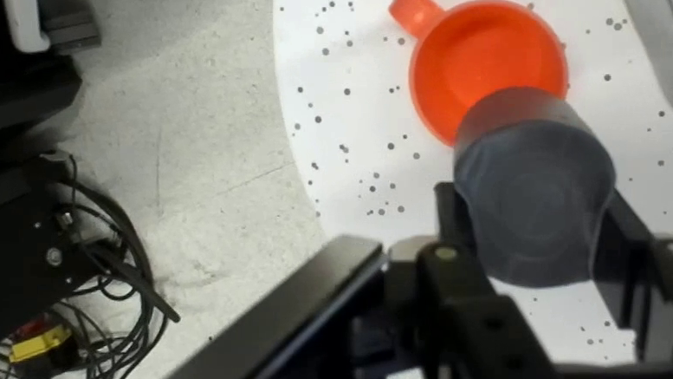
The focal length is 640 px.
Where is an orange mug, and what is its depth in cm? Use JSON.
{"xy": [488, 49], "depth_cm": 25.4}
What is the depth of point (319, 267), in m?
0.116
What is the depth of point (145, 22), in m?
0.878
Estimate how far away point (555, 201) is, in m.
0.152
